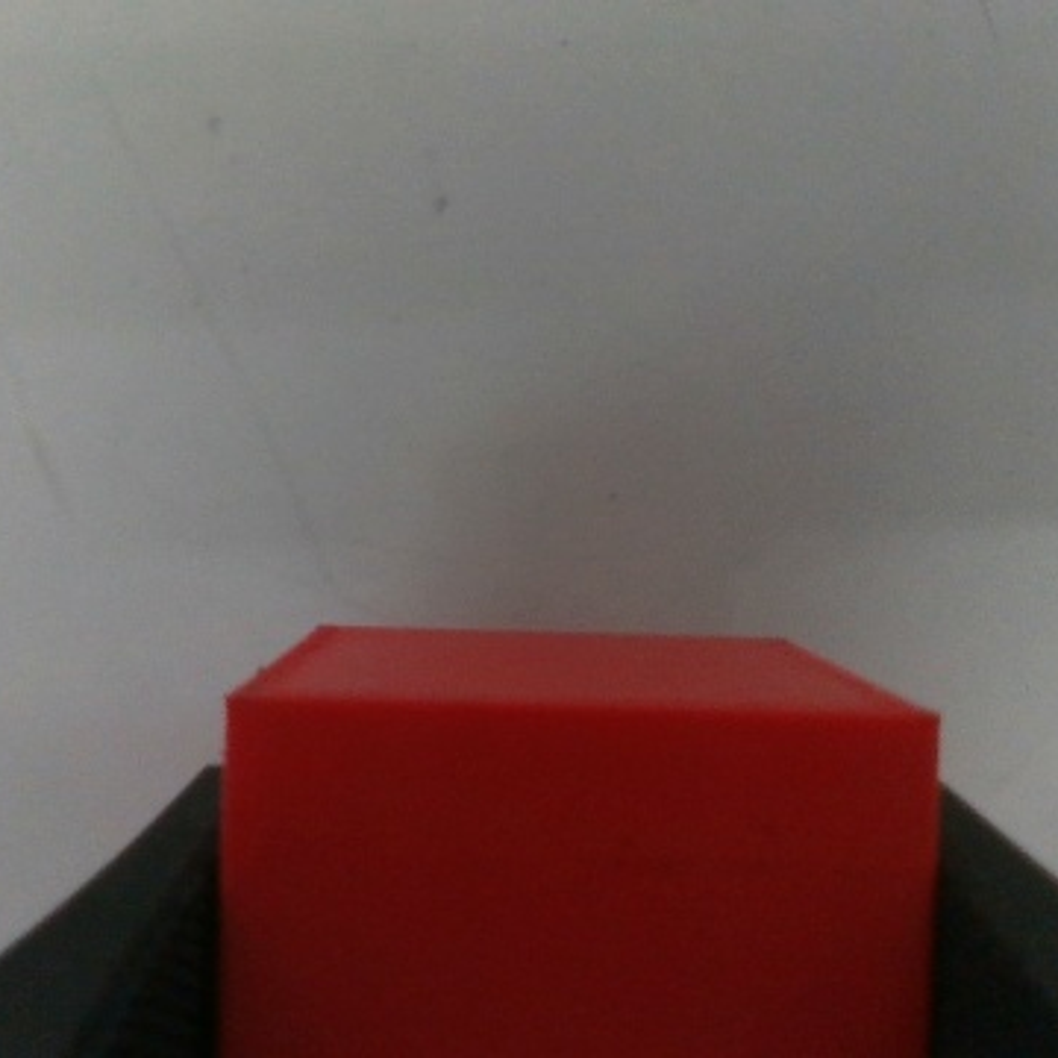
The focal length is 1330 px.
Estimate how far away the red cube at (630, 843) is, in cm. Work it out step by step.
Real size ≈ 5.3 cm
Edges: (221, 843), (936, 843)
Apparent size = 936 − 221 = 715 px
Distance from the camera = focal length × real size ÷ apparent size = 1330 × 5.3 ÷ 715 = 9.9 cm
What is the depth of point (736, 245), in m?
0.17
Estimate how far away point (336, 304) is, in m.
0.16
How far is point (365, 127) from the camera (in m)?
0.17
